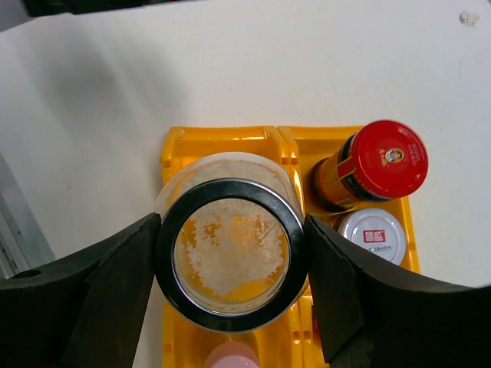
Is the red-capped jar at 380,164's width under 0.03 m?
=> No
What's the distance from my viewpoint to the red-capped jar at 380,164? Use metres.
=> That's 0.239 m.
